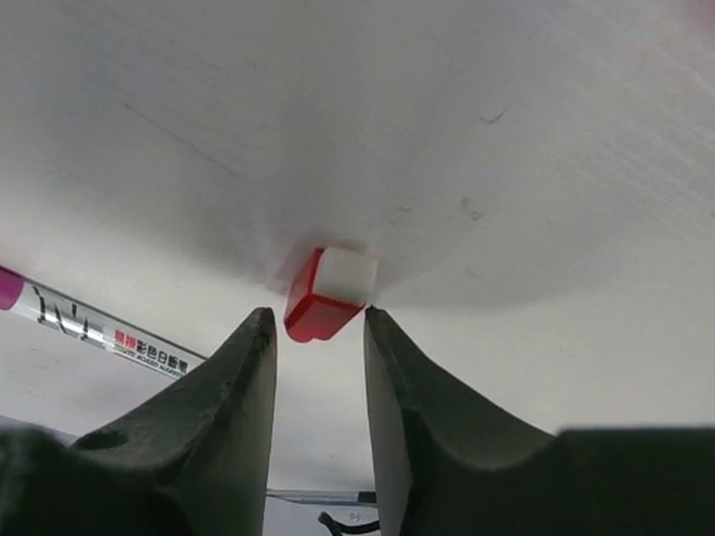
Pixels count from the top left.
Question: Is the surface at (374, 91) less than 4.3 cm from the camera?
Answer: No.

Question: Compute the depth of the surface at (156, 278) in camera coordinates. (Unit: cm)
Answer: 16.4 cm.

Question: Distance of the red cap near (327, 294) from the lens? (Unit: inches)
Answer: 5.4 in.

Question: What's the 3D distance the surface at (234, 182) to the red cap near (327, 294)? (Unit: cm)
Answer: 3.6 cm.

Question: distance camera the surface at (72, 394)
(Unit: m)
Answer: 0.346 m.

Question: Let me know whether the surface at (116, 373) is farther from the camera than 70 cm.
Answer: No.

